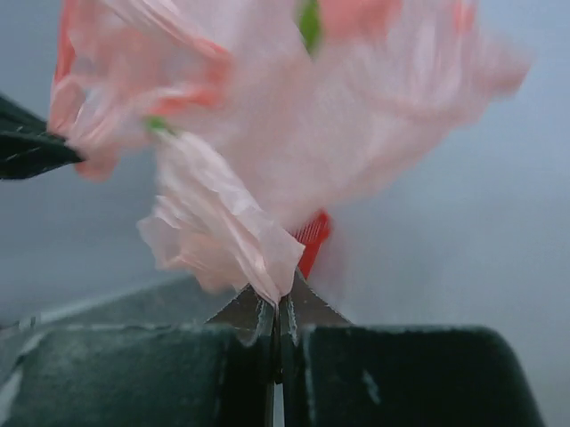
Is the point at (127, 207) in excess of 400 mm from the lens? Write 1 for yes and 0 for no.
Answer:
1
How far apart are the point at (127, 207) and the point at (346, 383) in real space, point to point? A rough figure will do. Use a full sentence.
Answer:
Going straight from the point at (127, 207) to the point at (346, 383) covers 875 mm.
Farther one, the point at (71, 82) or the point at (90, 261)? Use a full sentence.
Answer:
Comparing the point at (71, 82) with the point at (90, 261), the object at greater depth is the point at (90, 261).
